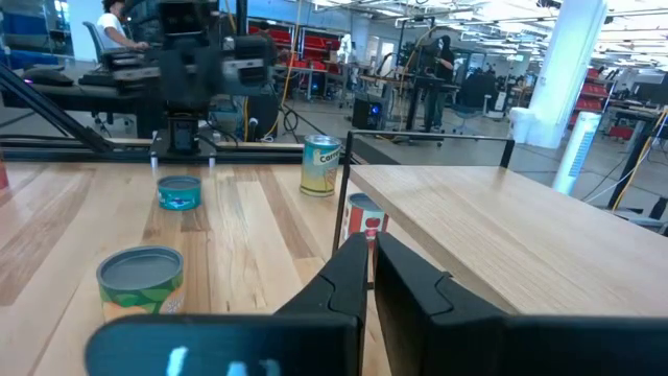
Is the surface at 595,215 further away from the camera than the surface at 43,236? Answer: No.
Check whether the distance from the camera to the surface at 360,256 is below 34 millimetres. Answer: No.
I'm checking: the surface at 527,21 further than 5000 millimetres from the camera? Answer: No.
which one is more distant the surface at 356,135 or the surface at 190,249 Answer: surface at 190,249
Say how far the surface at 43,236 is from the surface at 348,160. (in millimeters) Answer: 388
